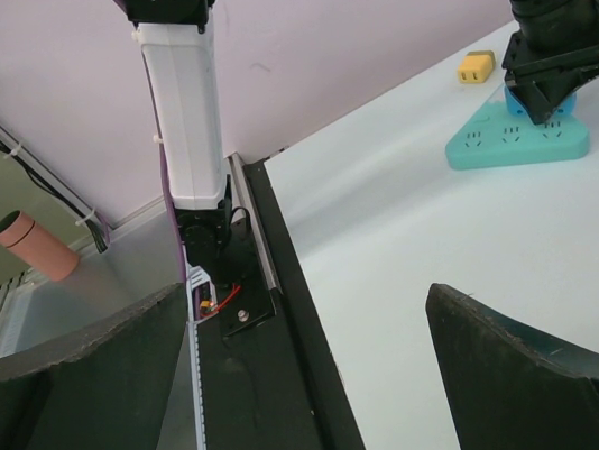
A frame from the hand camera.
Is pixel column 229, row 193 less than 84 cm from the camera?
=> yes
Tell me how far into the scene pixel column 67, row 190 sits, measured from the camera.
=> 87.9 cm
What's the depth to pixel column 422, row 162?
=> 59.9 cm
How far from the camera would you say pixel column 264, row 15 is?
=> 69.8 cm
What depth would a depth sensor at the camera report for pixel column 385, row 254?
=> 51.7 cm
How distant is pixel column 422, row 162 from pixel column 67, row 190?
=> 68.8 cm
